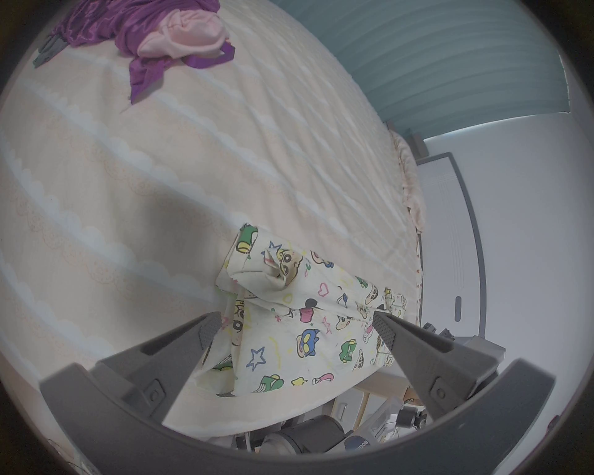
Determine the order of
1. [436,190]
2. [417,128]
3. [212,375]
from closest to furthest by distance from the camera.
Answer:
[212,375], [436,190], [417,128]

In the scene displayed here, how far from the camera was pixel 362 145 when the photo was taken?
442 millimetres

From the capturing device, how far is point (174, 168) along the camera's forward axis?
11.9 centimetres

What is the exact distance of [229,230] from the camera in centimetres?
14.9

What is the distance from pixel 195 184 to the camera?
0.13m

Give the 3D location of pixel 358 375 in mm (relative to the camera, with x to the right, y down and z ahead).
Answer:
(140, 309, 277)

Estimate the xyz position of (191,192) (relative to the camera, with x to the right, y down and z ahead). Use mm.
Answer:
(-96, -41, 128)

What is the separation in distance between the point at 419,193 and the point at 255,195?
1025 mm

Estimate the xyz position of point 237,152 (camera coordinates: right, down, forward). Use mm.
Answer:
(-67, -97, 164)

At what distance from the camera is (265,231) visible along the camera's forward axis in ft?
0.55

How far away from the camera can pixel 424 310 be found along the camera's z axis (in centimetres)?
85.5

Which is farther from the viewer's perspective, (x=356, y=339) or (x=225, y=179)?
(x=356, y=339)

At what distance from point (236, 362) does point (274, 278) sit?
0.08 m

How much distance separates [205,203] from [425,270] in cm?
130.1

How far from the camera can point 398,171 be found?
83.1 centimetres

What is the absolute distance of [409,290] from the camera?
0.67 m

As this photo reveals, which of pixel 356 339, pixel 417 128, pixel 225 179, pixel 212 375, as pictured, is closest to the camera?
pixel 212 375

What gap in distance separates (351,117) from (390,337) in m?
0.61

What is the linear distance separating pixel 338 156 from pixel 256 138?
20.4cm

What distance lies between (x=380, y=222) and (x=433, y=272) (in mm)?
876

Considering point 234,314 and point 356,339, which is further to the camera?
point 356,339

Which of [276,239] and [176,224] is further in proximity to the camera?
[276,239]

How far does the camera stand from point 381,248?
41.6cm
